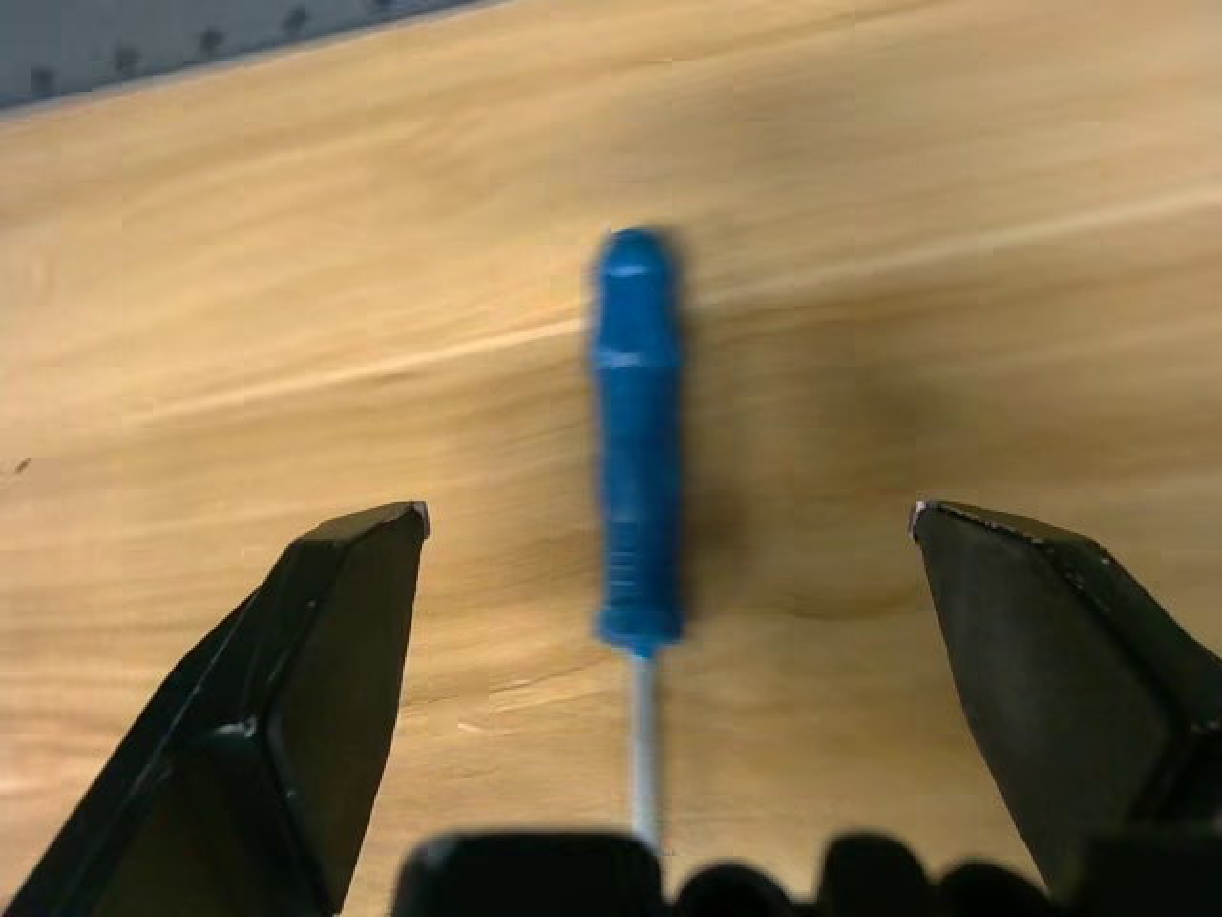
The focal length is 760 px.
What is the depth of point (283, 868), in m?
0.066
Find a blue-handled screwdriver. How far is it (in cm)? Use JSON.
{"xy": [634, 348], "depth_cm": 15.8}
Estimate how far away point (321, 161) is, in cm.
21.1
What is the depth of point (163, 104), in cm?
22.7
